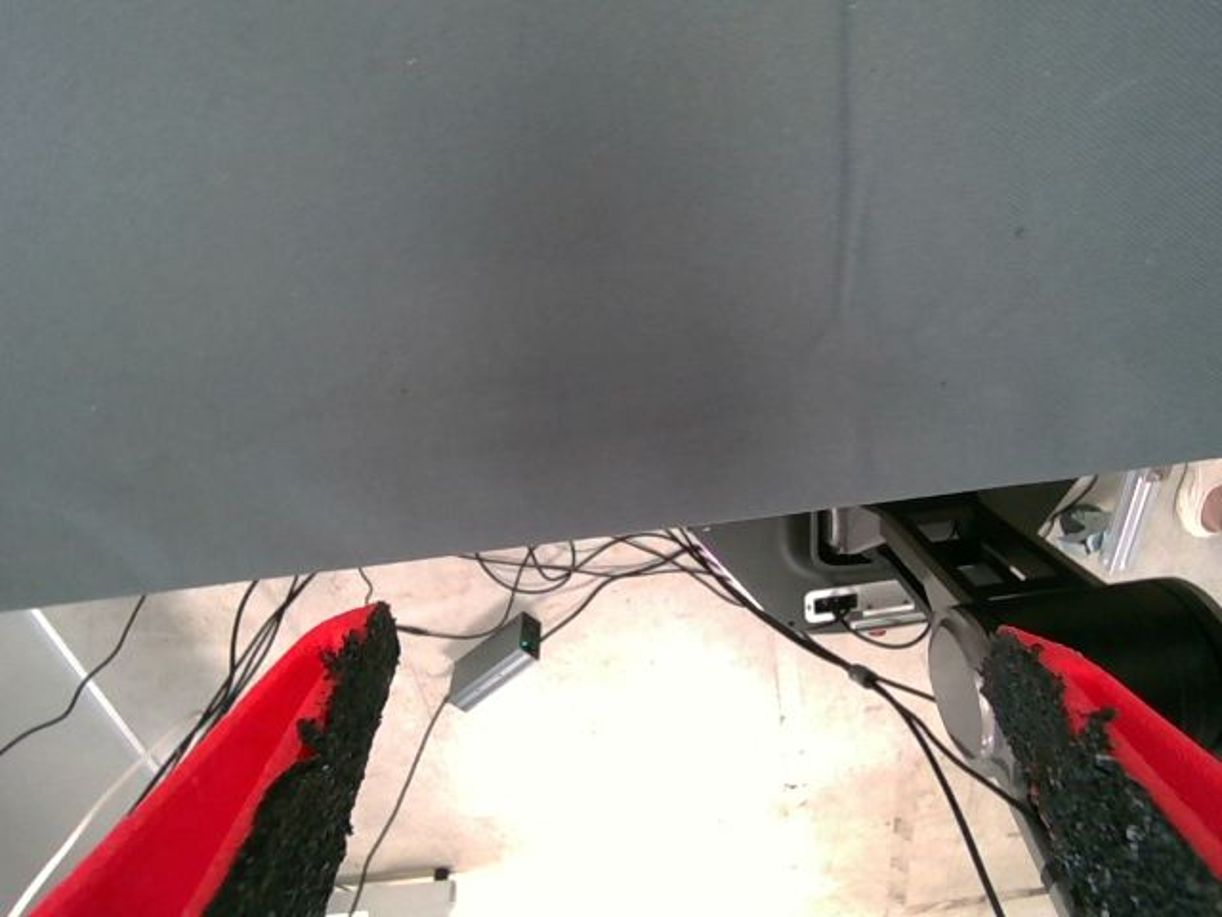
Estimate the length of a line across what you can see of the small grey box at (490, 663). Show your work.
Real size: about 21.1 cm
Endpoints: (451, 692), (539, 628)
Apparent size = sqrt((539 - 451)^2 + (692 - 628)^2) = 109 px
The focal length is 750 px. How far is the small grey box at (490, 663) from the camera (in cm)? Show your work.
Depth = focal length * real size / apparent size = 750 * 21.1 / 109 = 145.2 cm
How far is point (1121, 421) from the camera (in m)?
0.230
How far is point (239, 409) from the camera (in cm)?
21.2
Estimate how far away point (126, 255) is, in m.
0.188
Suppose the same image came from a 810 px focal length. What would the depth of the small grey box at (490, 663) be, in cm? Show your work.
Depth = focal length * real size / apparent size = 810 * 21.1 / 109 = 156.8 cm
